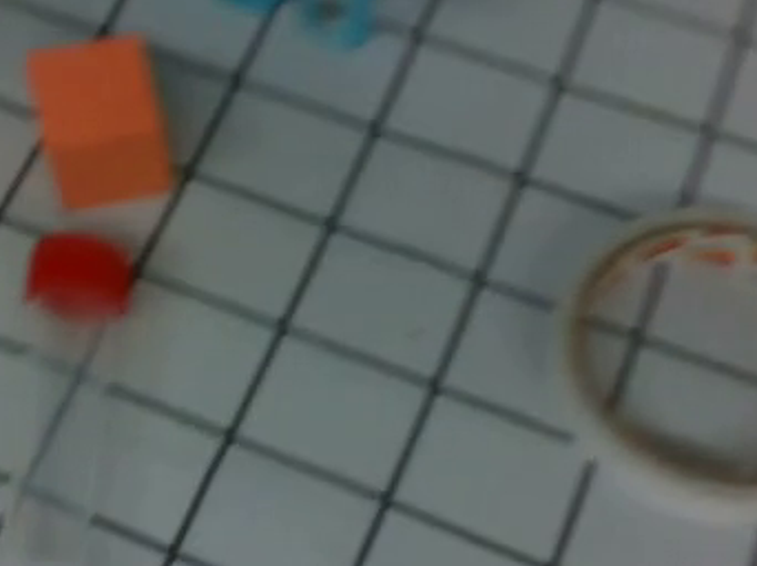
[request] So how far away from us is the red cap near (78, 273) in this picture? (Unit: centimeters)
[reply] 41.1 cm.
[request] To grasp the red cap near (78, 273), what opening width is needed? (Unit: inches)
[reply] 1.3 in.
